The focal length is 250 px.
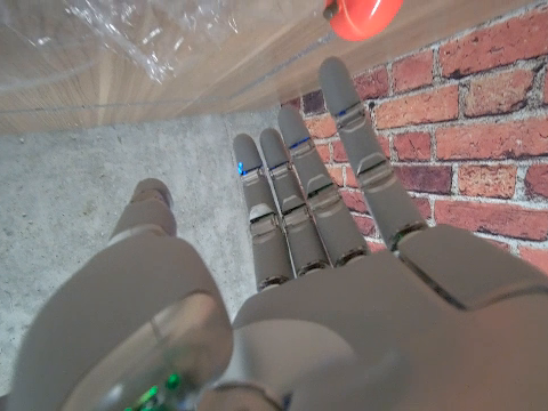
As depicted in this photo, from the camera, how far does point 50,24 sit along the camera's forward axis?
0.691ft

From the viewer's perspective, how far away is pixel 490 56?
403mm

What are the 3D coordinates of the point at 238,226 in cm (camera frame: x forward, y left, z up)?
(91.9, 12.7, -7.1)

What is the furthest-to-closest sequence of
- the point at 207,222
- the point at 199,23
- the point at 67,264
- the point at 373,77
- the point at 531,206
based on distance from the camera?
the point at 207,222
the point at 67,264
the point at 373,77
the point at 531,206
the point at 199,23

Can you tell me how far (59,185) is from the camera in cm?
64.9

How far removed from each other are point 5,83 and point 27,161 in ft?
1.297

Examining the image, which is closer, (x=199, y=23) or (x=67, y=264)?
(x=199, y=23)

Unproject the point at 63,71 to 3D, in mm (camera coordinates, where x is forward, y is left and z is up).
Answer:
(304, 238, 140)

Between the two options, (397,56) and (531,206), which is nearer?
(531,206)

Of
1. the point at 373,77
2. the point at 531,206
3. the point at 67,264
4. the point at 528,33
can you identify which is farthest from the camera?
the point at 67,264

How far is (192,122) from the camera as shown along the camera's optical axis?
31.59 inches

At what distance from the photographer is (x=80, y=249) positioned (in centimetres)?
68.3

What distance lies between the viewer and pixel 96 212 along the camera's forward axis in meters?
0.696

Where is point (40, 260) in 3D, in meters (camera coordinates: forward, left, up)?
(0.639, 0.562, -0.124)

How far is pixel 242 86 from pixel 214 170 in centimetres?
36.8

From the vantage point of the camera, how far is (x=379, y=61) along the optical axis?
51.3cm

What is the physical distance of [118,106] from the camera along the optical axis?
0.515m

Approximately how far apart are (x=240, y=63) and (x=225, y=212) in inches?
22.09

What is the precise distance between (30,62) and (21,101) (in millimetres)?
159

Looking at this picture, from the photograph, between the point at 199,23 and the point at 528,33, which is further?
the point at 528,33

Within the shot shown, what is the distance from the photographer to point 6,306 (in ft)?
2.002

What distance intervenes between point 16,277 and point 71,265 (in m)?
0.098

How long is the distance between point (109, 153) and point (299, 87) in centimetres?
52.5
